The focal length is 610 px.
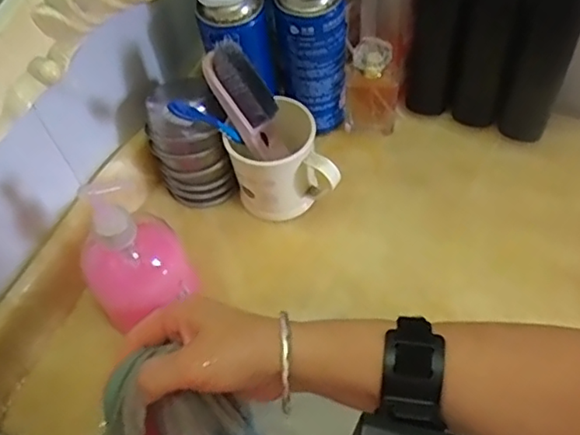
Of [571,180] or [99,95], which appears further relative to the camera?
[571,180]

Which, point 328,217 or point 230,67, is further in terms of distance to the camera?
point 328,217

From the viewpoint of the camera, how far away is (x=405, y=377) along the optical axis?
362 mm

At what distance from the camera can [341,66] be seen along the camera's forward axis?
1.939ft

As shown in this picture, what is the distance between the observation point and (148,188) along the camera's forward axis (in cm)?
61.6

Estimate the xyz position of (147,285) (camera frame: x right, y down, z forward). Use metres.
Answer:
(-0.118, 0.056, 0.504)

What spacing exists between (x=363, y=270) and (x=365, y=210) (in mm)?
70

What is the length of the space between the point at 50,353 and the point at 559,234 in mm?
477

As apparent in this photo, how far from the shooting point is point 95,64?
0.52 meters

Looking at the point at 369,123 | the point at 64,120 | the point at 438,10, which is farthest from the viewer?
the point at 369,123

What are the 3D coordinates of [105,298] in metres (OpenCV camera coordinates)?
(-0.152, 0.067, 0.502)

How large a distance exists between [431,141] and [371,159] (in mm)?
68

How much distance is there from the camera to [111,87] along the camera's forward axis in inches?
21.34

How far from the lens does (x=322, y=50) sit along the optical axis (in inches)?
22.11

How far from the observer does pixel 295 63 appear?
57.9 centimetres

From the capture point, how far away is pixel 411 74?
638mm

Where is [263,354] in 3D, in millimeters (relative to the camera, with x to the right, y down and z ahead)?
(-16, 84, 373)

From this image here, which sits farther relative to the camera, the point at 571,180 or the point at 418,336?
the point at 571,180

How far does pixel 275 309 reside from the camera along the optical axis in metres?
0.56

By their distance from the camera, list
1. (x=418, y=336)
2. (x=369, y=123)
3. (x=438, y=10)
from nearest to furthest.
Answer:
(x=418, y=336) → (x=438, y=10) → (x=369, y=123)

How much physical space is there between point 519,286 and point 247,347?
29.2 cm

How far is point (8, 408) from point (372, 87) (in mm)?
453

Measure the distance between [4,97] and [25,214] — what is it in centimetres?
12.1
